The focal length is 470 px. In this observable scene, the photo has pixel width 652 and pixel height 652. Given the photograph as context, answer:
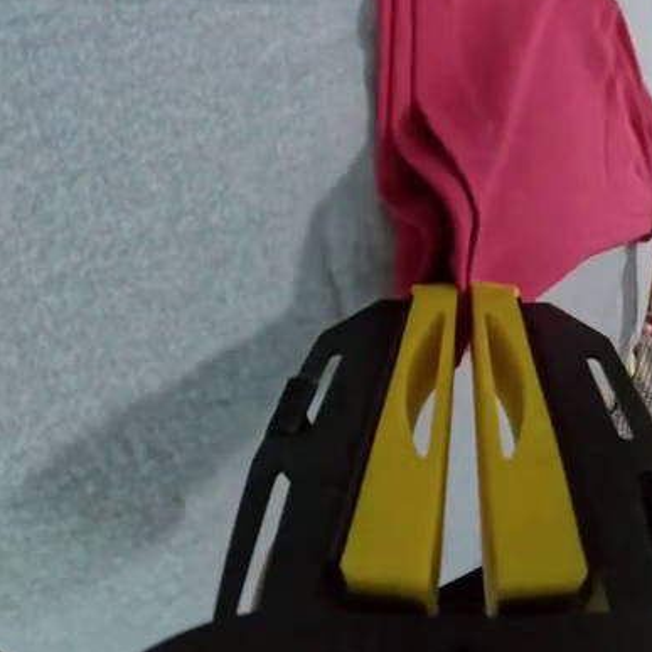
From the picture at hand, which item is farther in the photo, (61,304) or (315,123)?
(315,123)

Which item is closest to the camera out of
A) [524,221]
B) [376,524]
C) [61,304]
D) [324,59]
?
[376,524]

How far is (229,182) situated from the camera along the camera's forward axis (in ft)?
0.455

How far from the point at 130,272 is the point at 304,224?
0.061 meters

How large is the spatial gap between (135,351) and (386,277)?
0.339 feet

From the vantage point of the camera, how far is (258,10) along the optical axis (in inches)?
5.10

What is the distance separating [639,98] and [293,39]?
48.9 cm

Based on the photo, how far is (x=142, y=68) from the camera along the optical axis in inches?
4.39

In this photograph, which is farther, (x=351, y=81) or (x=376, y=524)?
(x=351, y=81)

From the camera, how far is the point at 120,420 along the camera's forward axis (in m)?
0.127

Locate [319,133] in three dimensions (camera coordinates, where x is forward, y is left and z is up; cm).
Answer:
(15.7, 0.4, 6.5)

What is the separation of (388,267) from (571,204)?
189 mm

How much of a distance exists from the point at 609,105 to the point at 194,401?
0.430 meters

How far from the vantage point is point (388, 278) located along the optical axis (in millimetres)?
192

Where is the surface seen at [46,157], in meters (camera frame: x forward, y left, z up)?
(0.101, 0.069, 0.037)

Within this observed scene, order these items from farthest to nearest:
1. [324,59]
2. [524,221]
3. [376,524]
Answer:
1. [524,221]
2. [324,59]
3. [376,524]

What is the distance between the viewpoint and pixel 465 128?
0.600 feet

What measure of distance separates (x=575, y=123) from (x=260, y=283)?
0.281 meters

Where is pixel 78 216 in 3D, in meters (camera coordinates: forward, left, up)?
(0.111, 0.062, 0.025)

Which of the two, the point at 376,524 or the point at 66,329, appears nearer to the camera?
the point at 376,524

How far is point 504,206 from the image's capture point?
0.747 feet

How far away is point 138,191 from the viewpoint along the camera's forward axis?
120 millimetres

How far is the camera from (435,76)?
17.6 cm
